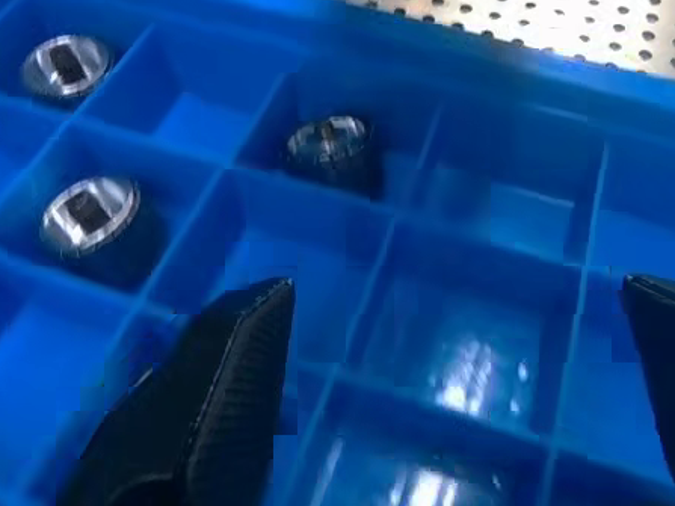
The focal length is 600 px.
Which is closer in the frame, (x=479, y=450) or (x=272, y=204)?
(x=479, y=450)

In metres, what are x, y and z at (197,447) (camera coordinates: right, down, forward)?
(-0.015, 0.021, 0.064)

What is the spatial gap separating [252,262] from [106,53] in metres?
0.102

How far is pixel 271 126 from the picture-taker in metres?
0.205

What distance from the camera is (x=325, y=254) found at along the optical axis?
20.2cm

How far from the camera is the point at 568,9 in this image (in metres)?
0.300

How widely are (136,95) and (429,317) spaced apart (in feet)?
0.437

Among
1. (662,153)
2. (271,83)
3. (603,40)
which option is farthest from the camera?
(603,40)

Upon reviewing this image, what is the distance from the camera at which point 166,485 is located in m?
0.061

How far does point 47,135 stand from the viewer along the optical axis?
212 mm

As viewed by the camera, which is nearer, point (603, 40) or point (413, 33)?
point (413, 33)

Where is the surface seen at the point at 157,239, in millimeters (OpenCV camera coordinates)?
(-59, -5, 202)

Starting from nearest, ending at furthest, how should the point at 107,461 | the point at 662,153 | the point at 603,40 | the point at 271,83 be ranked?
the point at 107,461
the point at 662,153
the point at 271,83
the point at 603,40

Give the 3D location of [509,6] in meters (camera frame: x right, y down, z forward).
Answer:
(0.091, -0.131, 0.303)

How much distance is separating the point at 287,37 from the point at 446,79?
0.056 meters

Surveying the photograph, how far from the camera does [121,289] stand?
7.82 inches

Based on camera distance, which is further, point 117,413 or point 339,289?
point 339,289

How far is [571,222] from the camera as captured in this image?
0.198 m

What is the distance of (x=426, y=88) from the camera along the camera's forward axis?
0.193 m

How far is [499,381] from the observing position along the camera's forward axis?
0.176m

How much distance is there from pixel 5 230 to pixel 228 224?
0.066 metres
